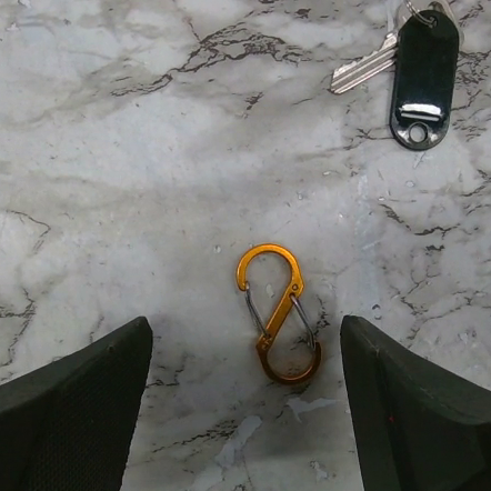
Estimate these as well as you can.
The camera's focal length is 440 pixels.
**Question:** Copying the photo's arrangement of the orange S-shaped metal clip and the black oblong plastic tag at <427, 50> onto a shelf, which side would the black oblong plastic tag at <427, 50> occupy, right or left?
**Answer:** right

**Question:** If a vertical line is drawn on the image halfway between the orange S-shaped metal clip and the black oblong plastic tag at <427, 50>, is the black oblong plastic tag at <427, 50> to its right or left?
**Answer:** right

